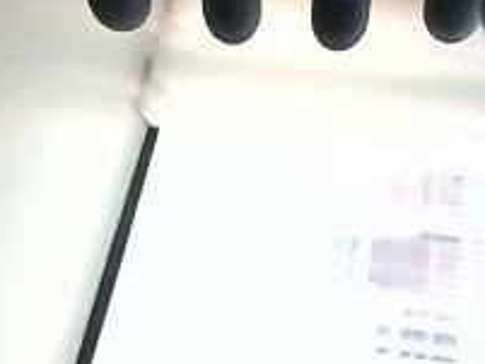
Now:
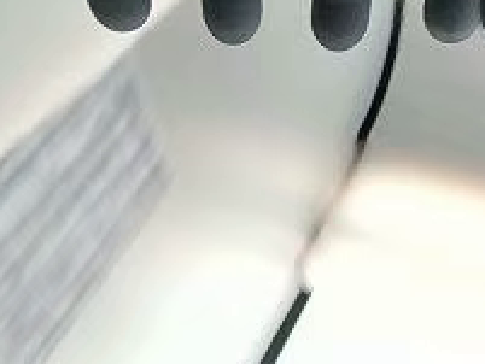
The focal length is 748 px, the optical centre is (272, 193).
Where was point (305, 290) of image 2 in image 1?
[151, 125]
